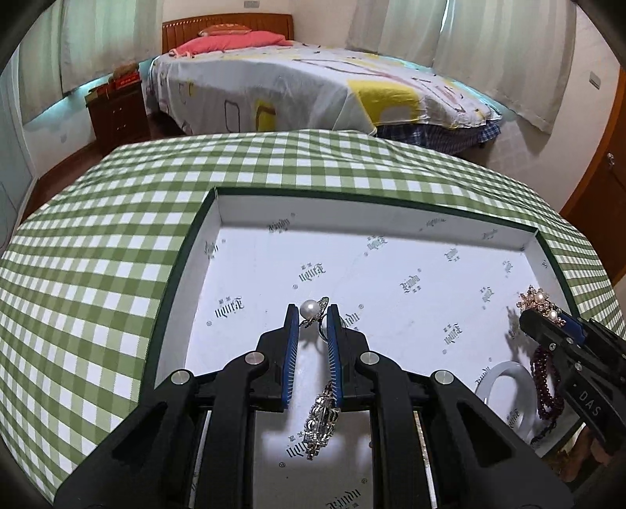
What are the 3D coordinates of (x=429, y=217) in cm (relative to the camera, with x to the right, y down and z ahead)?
(9.6, -2.9, 18.1)

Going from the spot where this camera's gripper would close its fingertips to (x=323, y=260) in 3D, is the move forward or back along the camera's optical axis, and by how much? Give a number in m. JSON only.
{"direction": "forward", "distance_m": 0.040}

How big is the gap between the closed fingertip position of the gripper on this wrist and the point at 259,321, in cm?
3.3

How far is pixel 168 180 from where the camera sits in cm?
21.3

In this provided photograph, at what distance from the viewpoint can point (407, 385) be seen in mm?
61

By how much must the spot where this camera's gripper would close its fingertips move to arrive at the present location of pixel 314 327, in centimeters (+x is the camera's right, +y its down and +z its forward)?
(0.1, 0.9, 0.8)

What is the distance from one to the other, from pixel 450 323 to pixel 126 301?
0.764 feet

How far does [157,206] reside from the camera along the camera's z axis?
0.632 ft

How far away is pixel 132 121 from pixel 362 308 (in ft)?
6.72

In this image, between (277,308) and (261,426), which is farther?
(277,308)

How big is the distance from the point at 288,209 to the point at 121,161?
34.3cm

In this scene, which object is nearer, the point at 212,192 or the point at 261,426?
the point at 261,426

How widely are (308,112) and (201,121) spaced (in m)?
0.65

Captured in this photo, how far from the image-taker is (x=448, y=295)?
16.2 centimetres

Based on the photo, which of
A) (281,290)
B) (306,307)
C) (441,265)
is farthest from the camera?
(441,265)

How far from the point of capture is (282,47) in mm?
1222

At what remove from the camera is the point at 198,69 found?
2.138 feet

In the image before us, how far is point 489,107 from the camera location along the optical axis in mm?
977

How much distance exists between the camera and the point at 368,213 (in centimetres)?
17.9

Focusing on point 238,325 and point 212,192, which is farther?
point 212,192

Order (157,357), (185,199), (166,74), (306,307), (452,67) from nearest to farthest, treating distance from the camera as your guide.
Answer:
(157,357)
(306,307)
(185,199)
(166,74)
(452,67)

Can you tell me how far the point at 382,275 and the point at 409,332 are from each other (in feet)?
0.15

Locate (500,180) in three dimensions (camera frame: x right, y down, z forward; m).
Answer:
(0.393, -0.152, 0.376)

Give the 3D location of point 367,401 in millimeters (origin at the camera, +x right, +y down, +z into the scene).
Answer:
(16, 45, 62)

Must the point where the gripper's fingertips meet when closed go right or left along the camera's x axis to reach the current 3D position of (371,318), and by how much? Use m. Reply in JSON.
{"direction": "right", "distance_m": 0.037}

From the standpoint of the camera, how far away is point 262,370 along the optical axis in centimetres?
7.1

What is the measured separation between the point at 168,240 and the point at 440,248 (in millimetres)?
230
